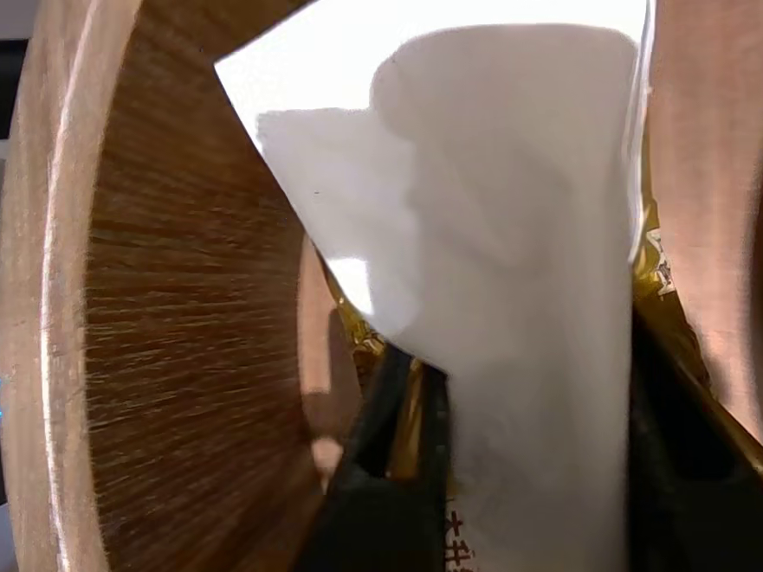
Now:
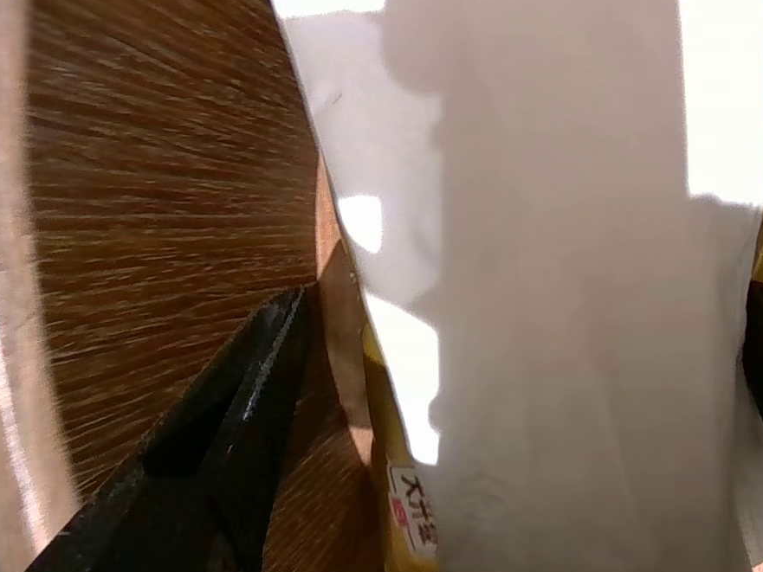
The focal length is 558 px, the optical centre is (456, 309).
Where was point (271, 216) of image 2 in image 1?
[263, 301]
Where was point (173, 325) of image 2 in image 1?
[182, 397]
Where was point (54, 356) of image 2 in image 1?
[92, 426]
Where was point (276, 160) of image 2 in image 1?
[269, 254]
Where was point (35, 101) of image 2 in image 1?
[96, 225]
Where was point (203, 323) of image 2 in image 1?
[204, 394]
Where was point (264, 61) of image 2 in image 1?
[262, 175]
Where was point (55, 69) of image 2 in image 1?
[112, 200]
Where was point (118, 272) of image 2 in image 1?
[143, 354]
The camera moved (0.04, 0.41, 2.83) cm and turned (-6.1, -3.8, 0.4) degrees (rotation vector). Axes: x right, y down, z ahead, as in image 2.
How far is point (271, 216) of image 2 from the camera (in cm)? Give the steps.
Same point in image 1: (263, 301)
Lens distortion: small
Corrected for the turn = (263, 301) rotated by (6.1, 3.8, -0.4) degrees = (302, 243)
Disparity in x = 302 - 271 = 31 px
Pixels from centre = 302 - 456 = -154 px
Depth = (focal length × move right - pixels from centre × move ahead) / disparity = (558 × 0.04 - (-154) × 2.83) / 31 = (22.32 - (-435.82)) / 31 = 458.14 / 31 = 14.8 cm
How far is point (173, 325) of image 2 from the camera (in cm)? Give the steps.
Same point in image 1: (182, 397)
Lens distortion: small
Corrected for the turn = (182, 397) rotated by (6.1, 3.8, -0.4) degrees = (230, 337)
Disparity in x = 230 - 173 = 57 px
Pixels from centre = 230 - 456 = -226 px
Depth = (focal length × move right - pixels from centre × move ahead) / disparity = (558 × 0.04 - (-226) × 2.83) / 57 = (22.32 - (-639.58)) / 57 = 661.9 / 57 = 11.6 cm
